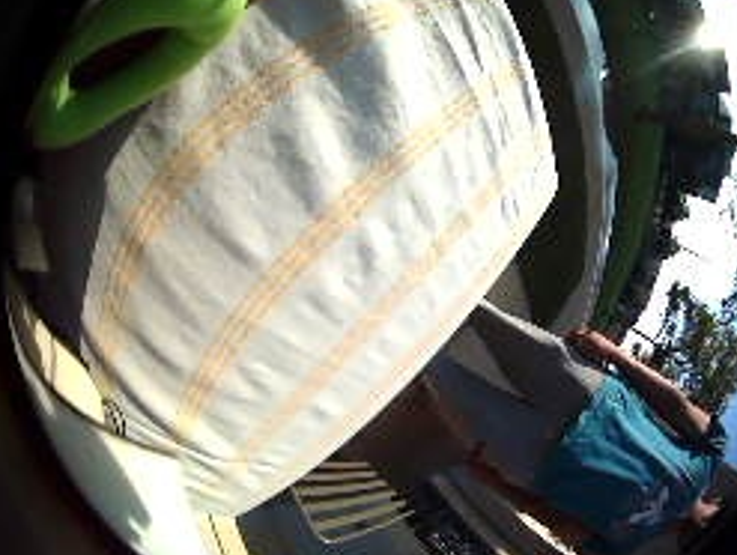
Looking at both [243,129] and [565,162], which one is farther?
[565,162]

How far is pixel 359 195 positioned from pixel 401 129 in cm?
3.9

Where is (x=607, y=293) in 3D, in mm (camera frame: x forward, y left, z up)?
(3549, -5689, -662)

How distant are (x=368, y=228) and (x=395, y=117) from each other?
0.057 metres

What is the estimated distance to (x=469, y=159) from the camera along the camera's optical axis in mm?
118

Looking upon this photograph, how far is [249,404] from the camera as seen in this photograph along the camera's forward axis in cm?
13.7

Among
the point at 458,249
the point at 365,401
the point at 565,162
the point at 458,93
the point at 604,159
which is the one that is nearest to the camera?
the point at 458,93

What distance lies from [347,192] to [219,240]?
0.201 feet

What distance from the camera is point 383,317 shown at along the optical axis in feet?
0.488

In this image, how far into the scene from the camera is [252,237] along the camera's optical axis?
94 mm

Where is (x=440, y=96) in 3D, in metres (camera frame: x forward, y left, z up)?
(0.091, -0.035, 0.096)

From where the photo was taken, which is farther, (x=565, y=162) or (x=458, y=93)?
(x=565, y=162)

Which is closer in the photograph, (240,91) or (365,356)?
(240,91)

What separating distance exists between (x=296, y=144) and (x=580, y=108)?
252.8cm

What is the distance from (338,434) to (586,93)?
2.837 m

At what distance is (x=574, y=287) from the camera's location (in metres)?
2.647

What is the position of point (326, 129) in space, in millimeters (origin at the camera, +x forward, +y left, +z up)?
(84, 20, 62)

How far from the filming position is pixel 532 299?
198.7 centimetres

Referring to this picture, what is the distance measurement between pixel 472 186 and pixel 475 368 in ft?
5.283

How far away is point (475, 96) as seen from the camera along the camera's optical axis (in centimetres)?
9.7

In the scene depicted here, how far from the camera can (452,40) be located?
74mm

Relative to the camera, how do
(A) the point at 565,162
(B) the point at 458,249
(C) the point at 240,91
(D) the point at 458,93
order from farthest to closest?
(A) the point at 565,162
(B) the point at 458,249
(D) the point at 458,93
(C) the point at 240,91

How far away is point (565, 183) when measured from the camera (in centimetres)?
136.9
